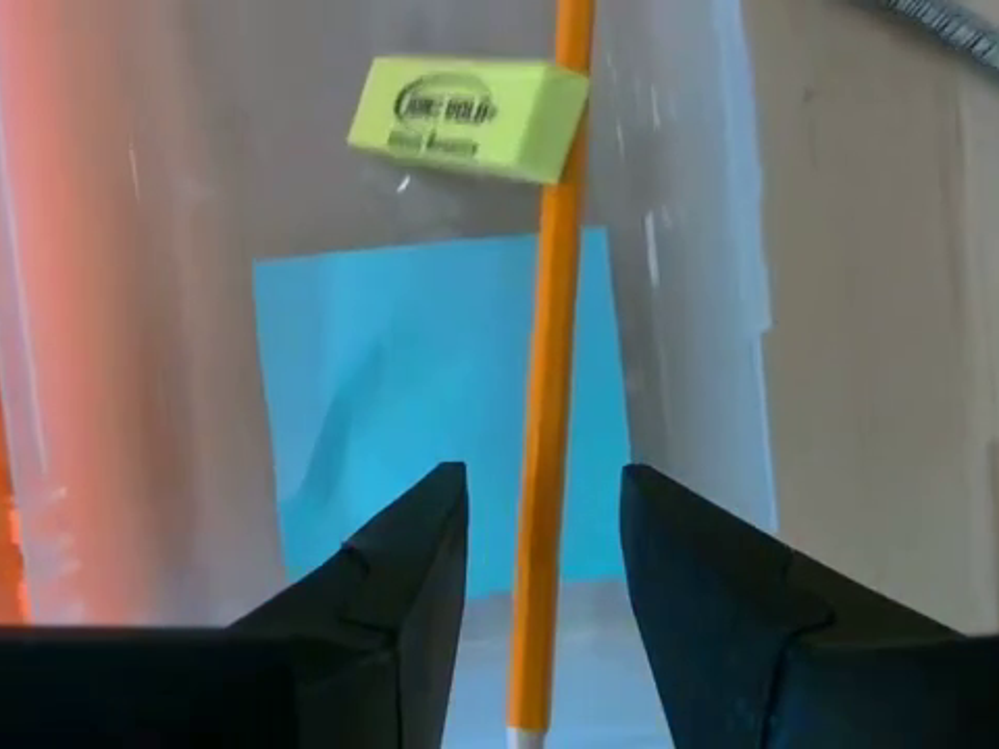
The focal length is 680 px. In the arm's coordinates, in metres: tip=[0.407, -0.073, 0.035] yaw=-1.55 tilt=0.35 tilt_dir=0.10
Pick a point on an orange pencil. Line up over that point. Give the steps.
Orange pencil: at (550, 396)
Where the gripper would land: (556, 497)
Error right in the picture ≈ -0.001 m
Error up in the picture ≈ 0.017 m
Picture right, in the arm's axes = (cos(yaw), sin(yaw)) = (cos(-1.55), sin(-1.55)) = (0.021, -1.000)
Picture up, in the arm's axes = (-sin(yaw), cos(yaw)) = (1.000, 0.021)
Move = error right · picture right + error up · picture up = -0.001 · (0.021, -1.000) + 0.017 · (1.000, 0.021) = (0.017, 0.001) m
New position = tip + move = (0.407, -0.073) + (0.017, 0.001) = (0.424, -0.072) m
Length of the move = √(0.017² + 0.001²) = 0.017 m
Lined up before the move (within 0.02 m)? 0.017 < 0.02, so yes
